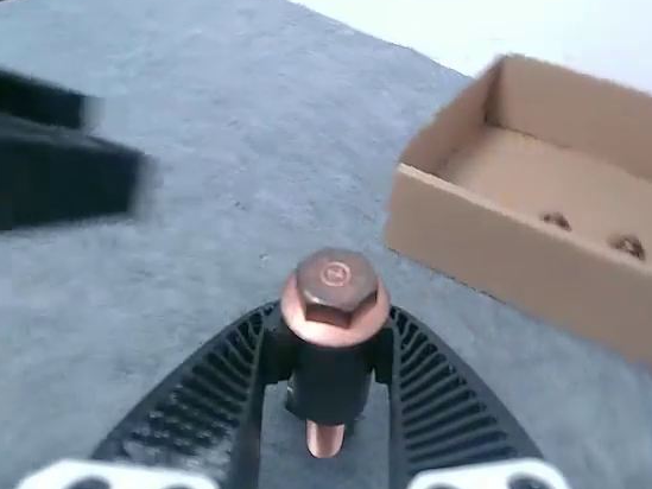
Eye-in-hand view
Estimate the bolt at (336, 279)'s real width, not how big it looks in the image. 1.7 cm
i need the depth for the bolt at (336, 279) 11.2 cm
